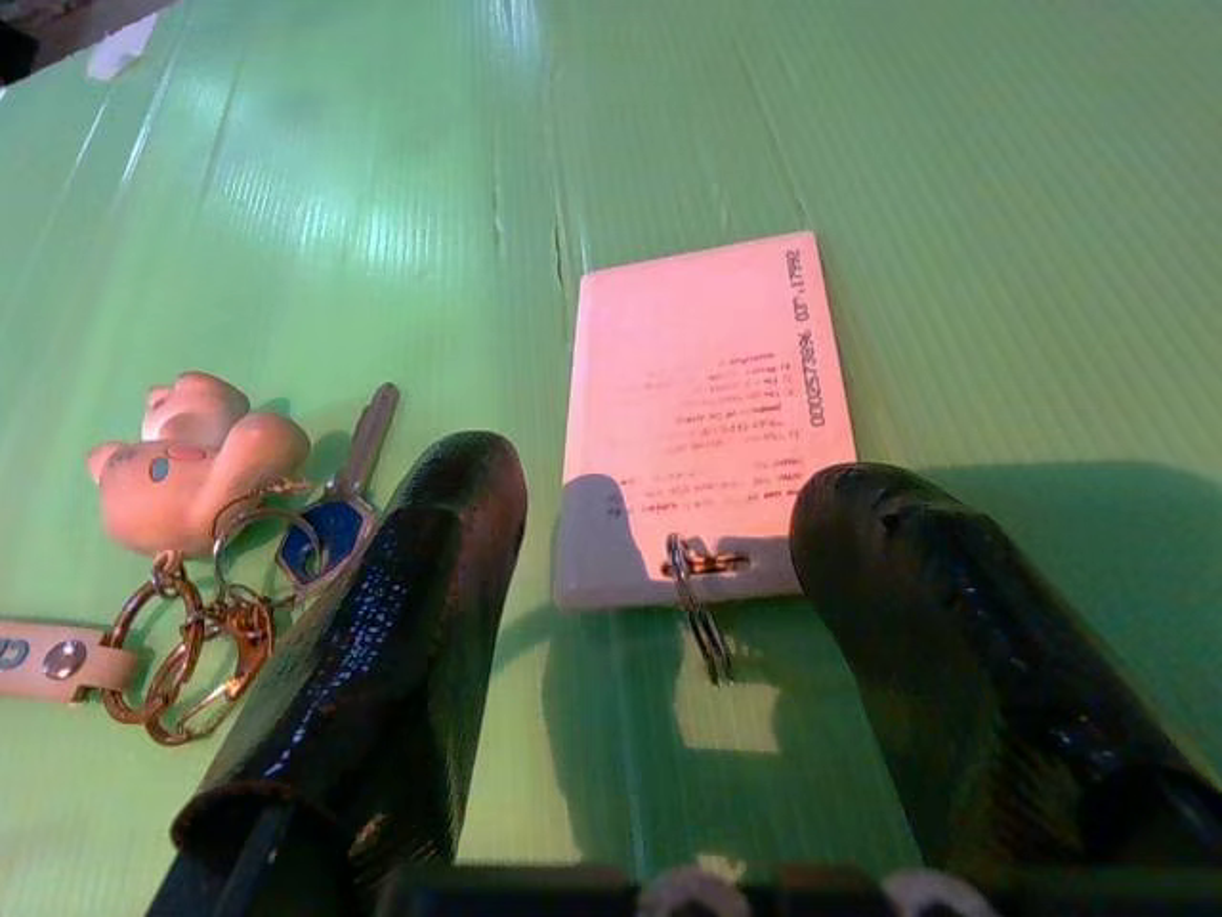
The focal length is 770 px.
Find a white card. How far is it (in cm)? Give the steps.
Position in the image: (703, 415)
Edges: (565, 434), (848, 408)
Span in pixels = √((848 − 565)² + (434 − 408)²) = 284 px
Physical span ≈ 5.0 cm
Depth = focal length × physical span / span in pixels = 770 × 5.0 / 284 = 13.6 cm
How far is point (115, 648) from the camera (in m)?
0.15
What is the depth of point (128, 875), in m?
0.13
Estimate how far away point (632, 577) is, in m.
0.12
